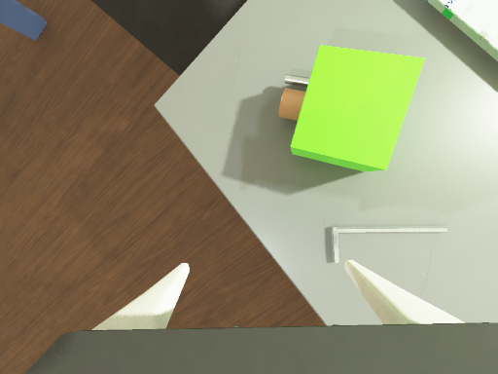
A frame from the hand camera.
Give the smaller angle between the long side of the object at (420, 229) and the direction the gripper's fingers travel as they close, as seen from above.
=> 3°
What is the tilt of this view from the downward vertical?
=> 14°
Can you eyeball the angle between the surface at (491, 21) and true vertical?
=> 71°
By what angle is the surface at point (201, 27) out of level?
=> 90°
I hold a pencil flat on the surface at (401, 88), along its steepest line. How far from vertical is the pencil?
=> 90°
